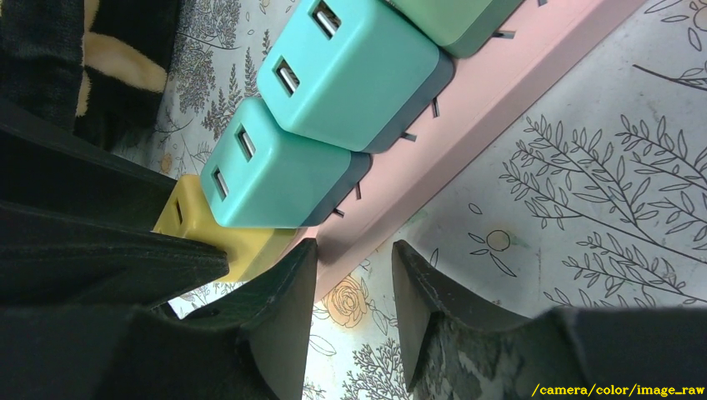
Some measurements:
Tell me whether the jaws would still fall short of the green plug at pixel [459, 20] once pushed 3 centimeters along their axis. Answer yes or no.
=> No.
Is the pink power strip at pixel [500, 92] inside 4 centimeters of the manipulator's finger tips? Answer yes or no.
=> No.
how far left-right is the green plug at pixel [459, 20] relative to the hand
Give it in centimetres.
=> Right by 2.8 centimeters.
